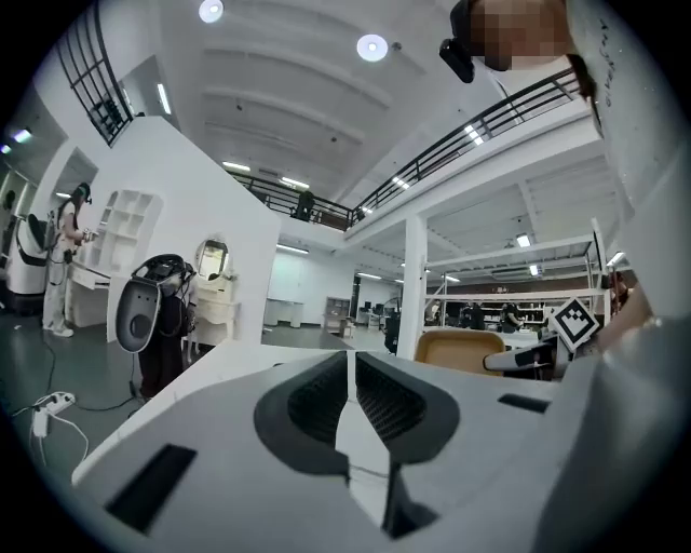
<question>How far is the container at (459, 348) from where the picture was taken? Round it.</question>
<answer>About 0.24 m.</answer>
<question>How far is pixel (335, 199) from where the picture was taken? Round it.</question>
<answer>About 6.10 m.</answer>
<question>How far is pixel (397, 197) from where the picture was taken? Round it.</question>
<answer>About 2.49 m.</answer>
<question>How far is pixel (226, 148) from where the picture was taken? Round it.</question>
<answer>About 4.53 m.</answer>
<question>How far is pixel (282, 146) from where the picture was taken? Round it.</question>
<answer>About 4.79 m.</answer>
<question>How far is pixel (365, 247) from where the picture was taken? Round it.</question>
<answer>About 4.71 m.</answer>
